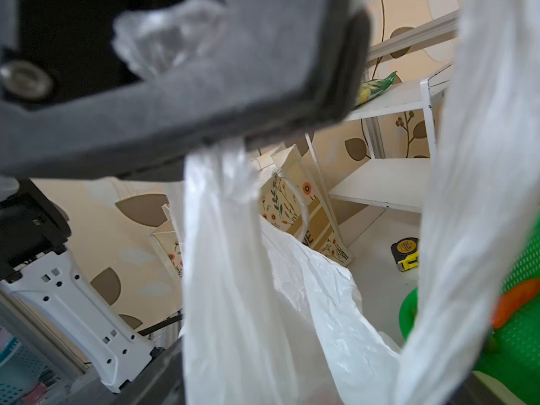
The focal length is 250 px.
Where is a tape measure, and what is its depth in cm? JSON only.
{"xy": [405, 250], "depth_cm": 56.4}
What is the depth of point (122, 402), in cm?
6.3
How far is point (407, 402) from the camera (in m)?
0.065
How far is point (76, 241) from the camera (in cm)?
57.4
